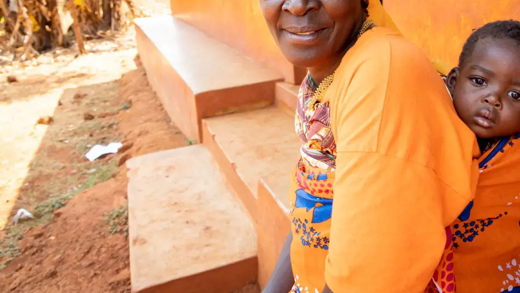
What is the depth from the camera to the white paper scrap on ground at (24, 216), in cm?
378.9
